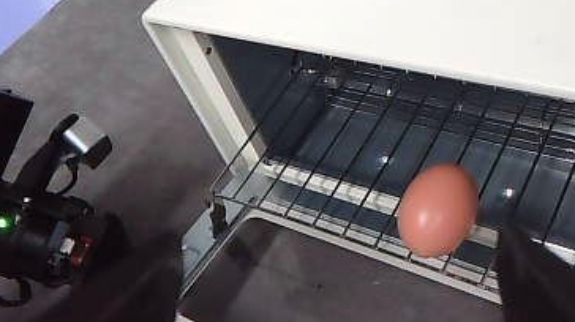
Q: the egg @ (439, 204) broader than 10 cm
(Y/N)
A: N.
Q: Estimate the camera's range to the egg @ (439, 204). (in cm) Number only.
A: 42.0
